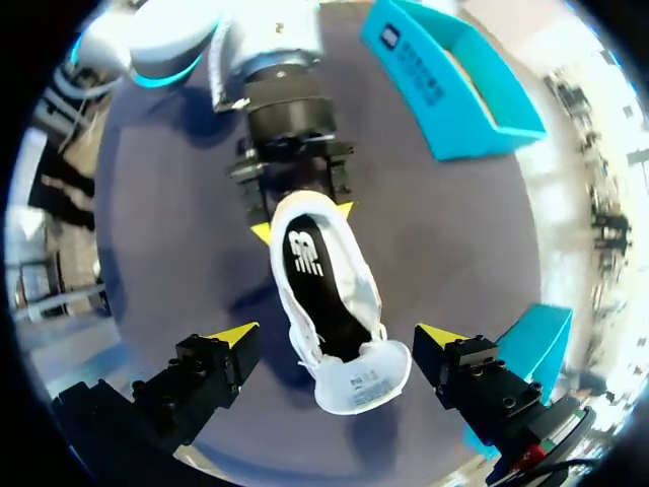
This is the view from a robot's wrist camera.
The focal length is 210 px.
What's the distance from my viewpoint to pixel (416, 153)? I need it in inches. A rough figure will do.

Depth: 12 inches.

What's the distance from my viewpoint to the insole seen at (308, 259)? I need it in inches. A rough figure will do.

Depth: 9 inches.

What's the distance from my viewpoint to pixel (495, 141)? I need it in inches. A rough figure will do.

Depth: 10 inches.

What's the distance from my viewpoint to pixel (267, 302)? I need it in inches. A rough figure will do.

Depth: 11 inches.

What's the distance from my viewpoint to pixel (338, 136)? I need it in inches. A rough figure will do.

Depth: 11 inches.

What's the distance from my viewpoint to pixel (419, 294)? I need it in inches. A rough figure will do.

Depth: 12 inches.

